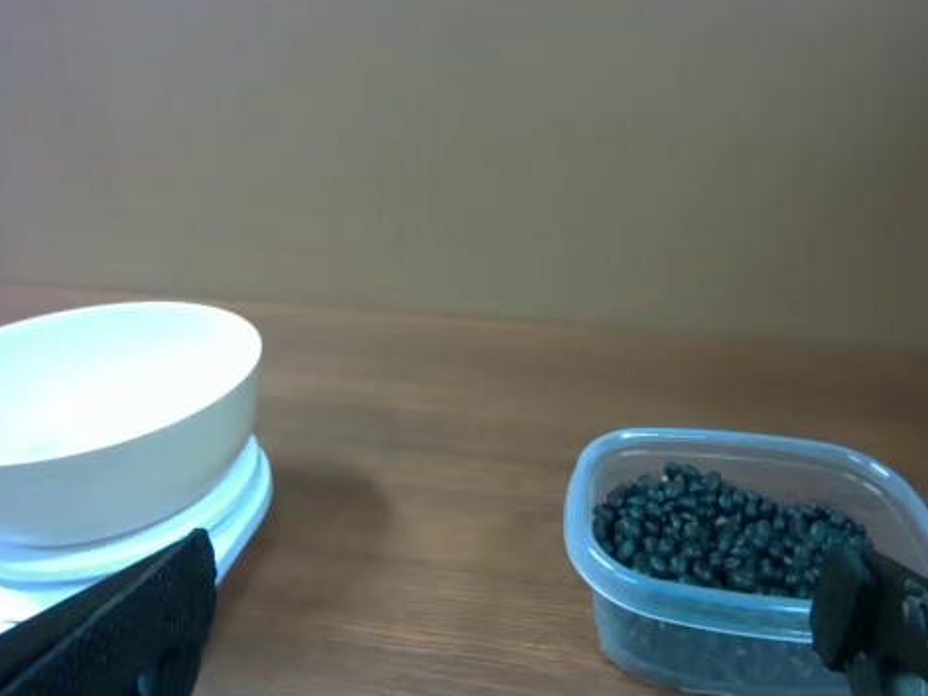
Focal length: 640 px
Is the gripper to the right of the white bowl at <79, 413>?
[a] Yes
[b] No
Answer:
a
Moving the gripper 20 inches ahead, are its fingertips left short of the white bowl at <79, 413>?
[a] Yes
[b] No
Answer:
b
